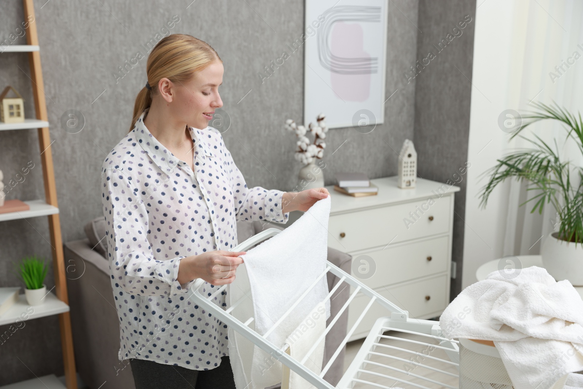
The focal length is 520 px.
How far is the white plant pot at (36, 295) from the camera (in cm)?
216.0
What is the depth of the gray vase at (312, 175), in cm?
270.3
